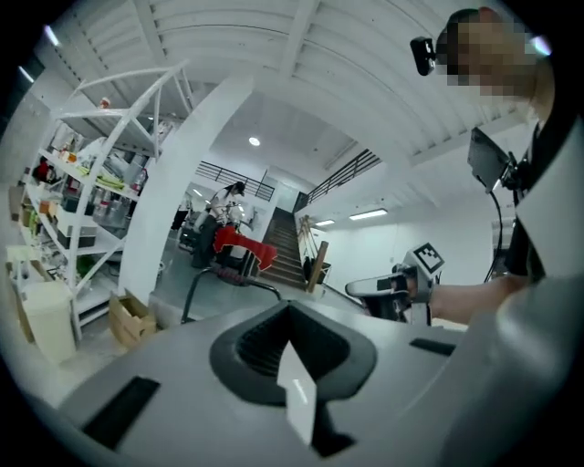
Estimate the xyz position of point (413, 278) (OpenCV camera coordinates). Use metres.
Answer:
(0.215, 0.077, 0.186)

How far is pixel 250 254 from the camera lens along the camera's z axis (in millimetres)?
2259

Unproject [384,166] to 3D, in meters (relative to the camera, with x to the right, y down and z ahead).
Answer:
(1.652, -1.187, 1.994)

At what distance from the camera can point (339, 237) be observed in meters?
4.918

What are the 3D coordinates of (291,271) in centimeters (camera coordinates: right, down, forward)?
(3.9, 96.8, 351.0)

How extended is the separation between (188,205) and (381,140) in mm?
5756

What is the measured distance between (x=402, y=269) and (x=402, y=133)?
6.981 feet

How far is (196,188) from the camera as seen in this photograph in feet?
20.628

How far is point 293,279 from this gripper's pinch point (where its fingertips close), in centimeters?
337.9

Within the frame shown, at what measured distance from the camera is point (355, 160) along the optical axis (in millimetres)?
3362

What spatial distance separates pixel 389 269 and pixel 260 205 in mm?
5933

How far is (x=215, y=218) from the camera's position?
2.110 metres

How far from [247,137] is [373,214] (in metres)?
6.598

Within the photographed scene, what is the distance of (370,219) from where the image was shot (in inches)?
145.60

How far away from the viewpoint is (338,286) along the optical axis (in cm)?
404.9

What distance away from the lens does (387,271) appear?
8.729 feet

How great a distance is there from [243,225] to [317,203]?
279.9cm

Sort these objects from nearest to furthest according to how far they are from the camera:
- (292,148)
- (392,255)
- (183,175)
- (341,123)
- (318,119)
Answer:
(183,175) → (341,123) → (392,255) → (318,119) → (292,148)

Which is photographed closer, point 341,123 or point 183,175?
point 183,175

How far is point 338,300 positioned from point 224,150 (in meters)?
8.548

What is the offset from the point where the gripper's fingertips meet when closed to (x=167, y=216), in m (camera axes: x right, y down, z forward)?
(-0.991, -0.195, 0.780)

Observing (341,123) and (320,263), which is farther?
(320,263)

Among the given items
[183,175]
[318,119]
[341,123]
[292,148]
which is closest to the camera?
[183,175]

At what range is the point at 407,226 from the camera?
8.233 ft

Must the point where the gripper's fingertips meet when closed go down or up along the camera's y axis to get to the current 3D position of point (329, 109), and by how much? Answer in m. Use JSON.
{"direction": "up", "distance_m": 1.491}

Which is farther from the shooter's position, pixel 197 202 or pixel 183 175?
pixel 197 202

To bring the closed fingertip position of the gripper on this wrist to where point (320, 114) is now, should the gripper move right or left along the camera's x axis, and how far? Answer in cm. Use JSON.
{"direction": "right", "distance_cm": 35.2}
